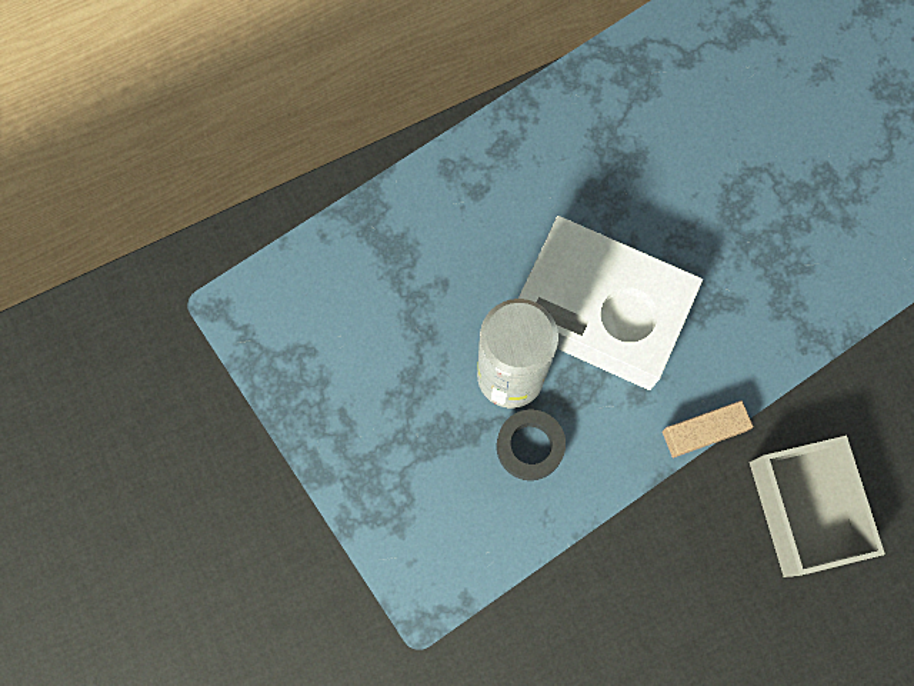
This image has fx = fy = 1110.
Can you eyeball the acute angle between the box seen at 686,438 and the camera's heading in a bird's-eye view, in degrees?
about 71°
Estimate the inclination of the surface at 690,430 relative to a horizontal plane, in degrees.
about 0°
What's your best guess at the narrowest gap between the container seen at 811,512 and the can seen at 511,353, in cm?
about 17.0 cm
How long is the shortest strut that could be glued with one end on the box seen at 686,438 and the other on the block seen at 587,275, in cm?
about 3.4 cm
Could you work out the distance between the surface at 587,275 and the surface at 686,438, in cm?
about 14.5 cm
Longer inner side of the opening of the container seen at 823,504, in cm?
about 8.2 cm
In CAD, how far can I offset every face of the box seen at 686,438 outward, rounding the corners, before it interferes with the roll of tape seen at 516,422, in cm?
about 7.8 cm
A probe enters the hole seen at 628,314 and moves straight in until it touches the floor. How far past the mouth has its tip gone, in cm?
about 1.8 cm
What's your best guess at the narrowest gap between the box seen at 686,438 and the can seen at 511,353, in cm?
about 9.9 cm
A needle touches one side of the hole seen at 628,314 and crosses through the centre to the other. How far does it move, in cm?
about 4.3 cm
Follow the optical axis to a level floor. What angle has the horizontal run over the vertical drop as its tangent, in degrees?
about 14°
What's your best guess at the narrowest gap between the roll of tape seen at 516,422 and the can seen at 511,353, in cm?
about 0.6 cm
